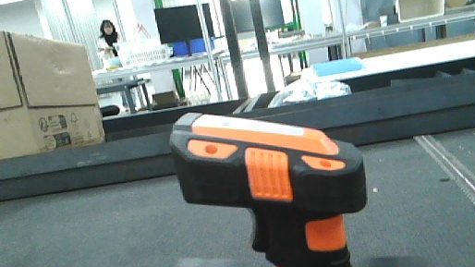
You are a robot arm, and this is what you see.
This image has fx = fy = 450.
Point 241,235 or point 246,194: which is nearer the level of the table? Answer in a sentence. Of point 241,235 and point 246,194, point 241,235 is lower.
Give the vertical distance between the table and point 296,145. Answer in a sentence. Relative to the table, the height of point 296,145 is 6.7 inches.
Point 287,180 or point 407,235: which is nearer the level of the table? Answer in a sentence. The one that's lower is point 407,235.
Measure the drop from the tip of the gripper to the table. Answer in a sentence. To bring its tips level with the table, the hand must descend 6.7 inches.
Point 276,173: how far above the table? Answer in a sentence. Measured up from the table, point 276,173 is at 6.3 inches.
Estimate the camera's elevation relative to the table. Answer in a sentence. The camera is 9.3 inches above the table.
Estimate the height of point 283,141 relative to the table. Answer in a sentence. Measured up from the table, point 283,141 is at 6.8 inches.
